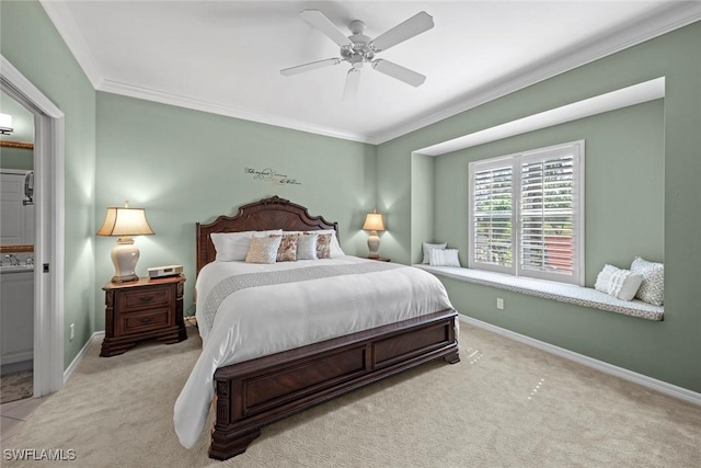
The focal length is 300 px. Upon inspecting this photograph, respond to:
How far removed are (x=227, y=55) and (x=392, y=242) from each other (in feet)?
11.4

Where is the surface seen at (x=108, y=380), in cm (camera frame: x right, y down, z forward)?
(-192, 117, 235)

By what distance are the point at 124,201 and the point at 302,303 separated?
270 cm

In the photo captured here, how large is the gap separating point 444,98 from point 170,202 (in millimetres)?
3562

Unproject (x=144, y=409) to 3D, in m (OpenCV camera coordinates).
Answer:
(-1.40, 1.19, 2.00)

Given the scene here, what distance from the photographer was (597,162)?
3.06 metres

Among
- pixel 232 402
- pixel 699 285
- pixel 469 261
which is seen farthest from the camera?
pixel 469 261

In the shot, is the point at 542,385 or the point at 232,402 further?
the point at 542,385

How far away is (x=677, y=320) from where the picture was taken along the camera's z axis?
2.17 m

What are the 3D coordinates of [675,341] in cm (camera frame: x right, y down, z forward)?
(240, 79, 218)

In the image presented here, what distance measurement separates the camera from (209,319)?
82.9 inches

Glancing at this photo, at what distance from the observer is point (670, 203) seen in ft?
7.12

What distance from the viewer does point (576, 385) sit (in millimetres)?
2340

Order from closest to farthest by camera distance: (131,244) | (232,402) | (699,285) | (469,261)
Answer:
(232,402)
(699,285)
(131,244)
(469,261)

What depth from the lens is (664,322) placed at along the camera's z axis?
87.8 inches

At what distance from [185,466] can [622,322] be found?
130 inches

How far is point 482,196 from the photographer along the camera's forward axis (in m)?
4.22

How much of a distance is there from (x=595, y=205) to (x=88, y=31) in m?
4.90

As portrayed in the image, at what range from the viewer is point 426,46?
254 centimetres

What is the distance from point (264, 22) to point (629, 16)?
2.73 metres

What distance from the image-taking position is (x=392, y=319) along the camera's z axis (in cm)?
241

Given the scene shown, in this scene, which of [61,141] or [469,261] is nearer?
[61,141]

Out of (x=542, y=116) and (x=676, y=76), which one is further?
(x=542, y=116)
